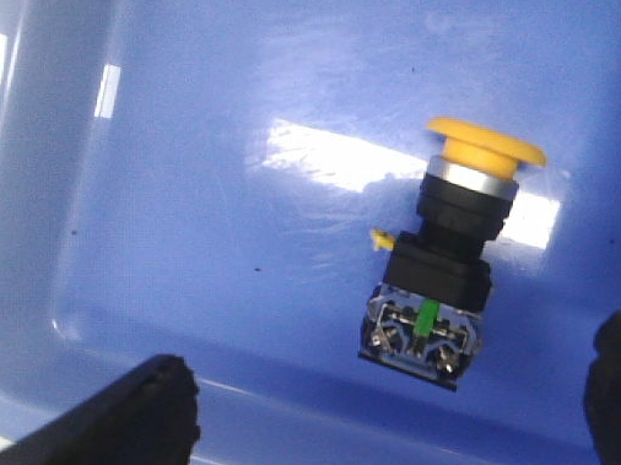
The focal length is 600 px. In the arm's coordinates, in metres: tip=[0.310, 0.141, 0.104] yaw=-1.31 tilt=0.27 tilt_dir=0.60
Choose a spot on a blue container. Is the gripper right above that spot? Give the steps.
Blue container: at (209, 142)
Spot straight below the gripper: (404, 338)
Offset right in the image ≈ -0.071 m
Offset up in the image ≈ 0.059 m
Image right, in the arm's axes = (cos(yaw), sin(yaw)) = (cos(-1.31), sin(-1.31)) = (0.258, -0.966)
Image up, in the arm's axes = (-sin(yaw), cos(yaw)) = (0.966, 0.258)
Move = offset right × image right + offset up × image up = -0.071 × (0.258, -0.966) + 0.059 × (0.966, 0.258) = (0.039, 0.084) m
New position = tip + move = (0.310, 0.141) + (0.039, 0.084) = (0.349, 0.225) m
Distance to move = √(0.039² + 0.084²) = 0.093 m
Lined up (within 0.02 m)? 0.093 ≥ 0.02, so no
